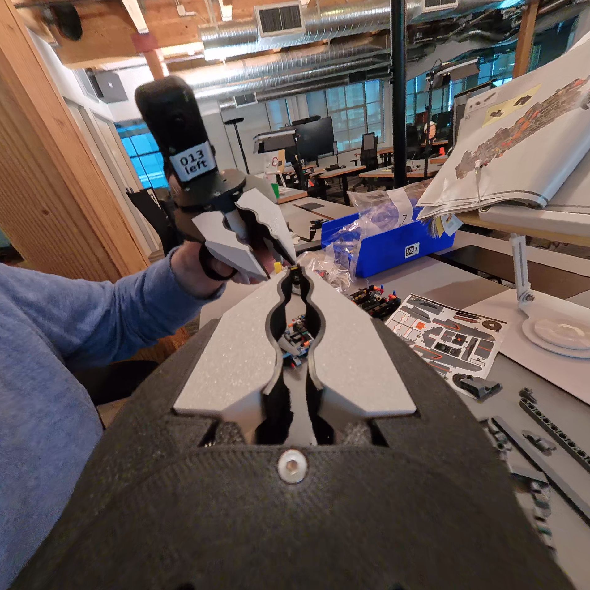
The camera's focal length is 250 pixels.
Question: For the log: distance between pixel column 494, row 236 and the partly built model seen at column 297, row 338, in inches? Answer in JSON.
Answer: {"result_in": 90}

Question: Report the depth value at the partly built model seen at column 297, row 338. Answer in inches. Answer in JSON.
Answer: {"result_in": 17}

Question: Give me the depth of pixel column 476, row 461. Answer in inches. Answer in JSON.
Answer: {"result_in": 2}

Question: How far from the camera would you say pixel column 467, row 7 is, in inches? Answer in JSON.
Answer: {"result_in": 167}

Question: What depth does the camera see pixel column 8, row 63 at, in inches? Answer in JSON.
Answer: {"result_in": 17}

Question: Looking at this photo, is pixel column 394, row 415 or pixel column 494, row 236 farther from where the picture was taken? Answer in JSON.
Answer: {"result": "pixel column 494, row 236"}

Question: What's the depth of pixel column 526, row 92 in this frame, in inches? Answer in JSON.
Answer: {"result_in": 13}

